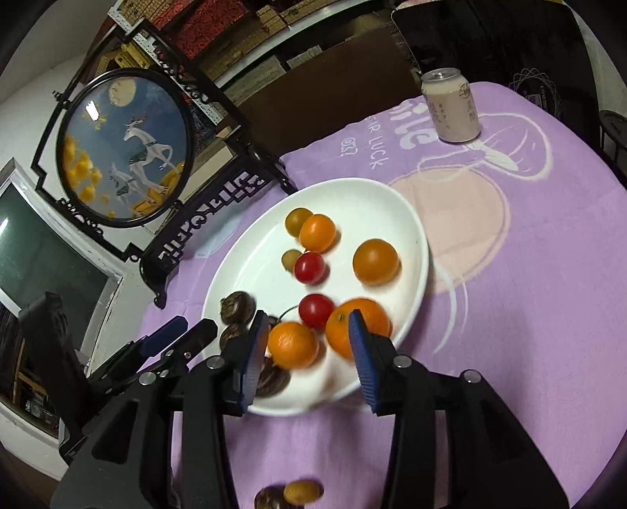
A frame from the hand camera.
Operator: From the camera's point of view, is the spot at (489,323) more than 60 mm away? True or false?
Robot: True
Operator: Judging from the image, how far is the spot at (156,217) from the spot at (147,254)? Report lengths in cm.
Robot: 10.6
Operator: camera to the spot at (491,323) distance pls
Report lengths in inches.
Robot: 5.0
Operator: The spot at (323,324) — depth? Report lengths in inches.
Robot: 7.2
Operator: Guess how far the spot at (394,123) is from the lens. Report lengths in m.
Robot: 0.345
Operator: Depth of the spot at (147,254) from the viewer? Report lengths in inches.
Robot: 17.5
